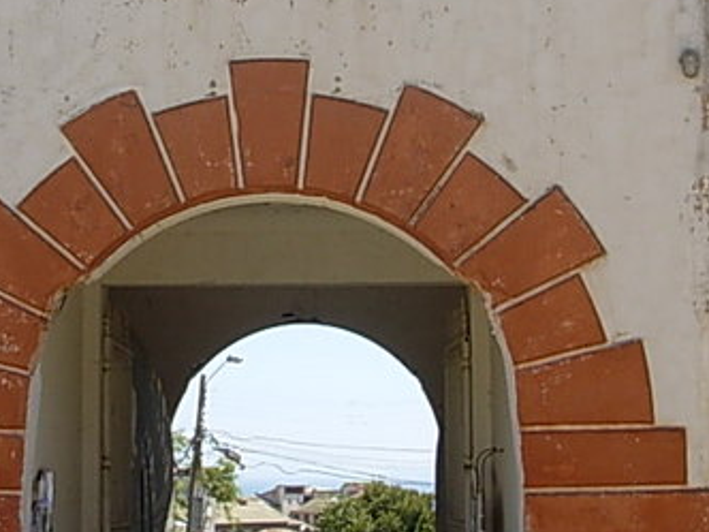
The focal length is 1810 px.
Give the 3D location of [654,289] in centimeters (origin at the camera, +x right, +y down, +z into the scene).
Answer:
(148, 11, 908)

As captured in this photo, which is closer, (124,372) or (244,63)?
(244,63)

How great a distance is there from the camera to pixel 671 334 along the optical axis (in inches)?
357

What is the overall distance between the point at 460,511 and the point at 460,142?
4.11m

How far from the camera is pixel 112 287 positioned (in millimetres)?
11504

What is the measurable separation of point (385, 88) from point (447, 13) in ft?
1.64

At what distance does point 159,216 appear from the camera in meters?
9.16

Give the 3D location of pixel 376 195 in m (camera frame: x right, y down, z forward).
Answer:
(0.11, -0.35, 9.10)

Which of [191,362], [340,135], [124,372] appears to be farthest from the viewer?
[191,362]

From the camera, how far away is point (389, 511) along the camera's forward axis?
4041 centimetres

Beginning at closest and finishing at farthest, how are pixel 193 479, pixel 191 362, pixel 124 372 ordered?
1. pixel 124 372
2. pixel 191 362
3. pixel 193 479

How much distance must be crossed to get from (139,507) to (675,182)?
20.5 feet

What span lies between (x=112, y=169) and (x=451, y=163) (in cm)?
171

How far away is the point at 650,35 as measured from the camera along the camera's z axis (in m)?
9.16

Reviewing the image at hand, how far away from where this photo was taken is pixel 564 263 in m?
9.07

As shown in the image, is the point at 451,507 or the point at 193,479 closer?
the point at 451,507

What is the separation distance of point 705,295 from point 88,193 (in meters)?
3.12

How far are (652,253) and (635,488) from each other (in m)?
1.15

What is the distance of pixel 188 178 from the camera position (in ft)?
29.9

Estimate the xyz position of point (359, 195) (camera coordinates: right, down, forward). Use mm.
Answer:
(27, -354, 9105)

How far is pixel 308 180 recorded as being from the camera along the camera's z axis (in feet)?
29.8

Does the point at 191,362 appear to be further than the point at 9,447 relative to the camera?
Yes

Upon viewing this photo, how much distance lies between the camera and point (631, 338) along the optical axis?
9068 millimetres
